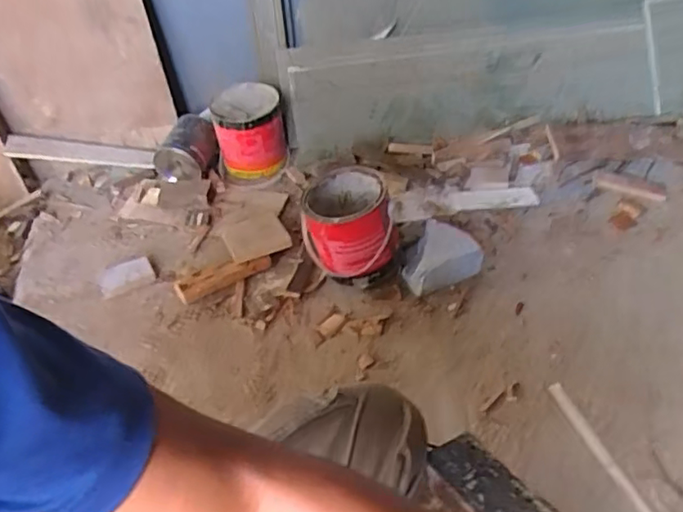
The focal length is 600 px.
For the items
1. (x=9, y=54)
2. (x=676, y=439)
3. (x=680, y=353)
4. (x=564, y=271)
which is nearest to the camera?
(x=676, y=439)

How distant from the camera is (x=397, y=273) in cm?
109.0

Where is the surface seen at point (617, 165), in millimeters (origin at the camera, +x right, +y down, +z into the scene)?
(595, -195, 1279)

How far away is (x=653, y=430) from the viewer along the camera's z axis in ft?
2.760

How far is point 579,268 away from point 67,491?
3.306 feet

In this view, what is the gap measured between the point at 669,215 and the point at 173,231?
39.88 inches

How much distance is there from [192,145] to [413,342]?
26.70 inches

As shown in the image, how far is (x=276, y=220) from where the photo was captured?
1180 mm

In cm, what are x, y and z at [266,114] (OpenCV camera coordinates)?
(-16.5, -31.1, 132.2)

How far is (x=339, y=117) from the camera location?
1339 millimetres

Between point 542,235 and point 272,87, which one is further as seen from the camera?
point 272,87

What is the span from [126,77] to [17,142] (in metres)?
0.271

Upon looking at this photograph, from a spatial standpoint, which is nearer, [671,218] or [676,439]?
[676,439]

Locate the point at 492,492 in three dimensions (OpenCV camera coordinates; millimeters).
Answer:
(134, 210, 528)

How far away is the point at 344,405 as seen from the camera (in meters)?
0.537

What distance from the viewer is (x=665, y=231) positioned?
1.175 m

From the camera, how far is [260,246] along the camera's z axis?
3.818 ft

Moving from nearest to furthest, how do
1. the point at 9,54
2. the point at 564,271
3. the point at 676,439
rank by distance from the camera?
the point at 676,439 < the point at 564,271 < the point at 9,54

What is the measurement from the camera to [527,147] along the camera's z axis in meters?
1.351

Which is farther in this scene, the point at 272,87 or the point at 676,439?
the point at 272,87

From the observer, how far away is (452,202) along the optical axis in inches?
49.54

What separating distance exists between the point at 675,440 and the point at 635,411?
6.3 cm

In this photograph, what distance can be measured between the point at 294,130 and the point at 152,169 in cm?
32.7
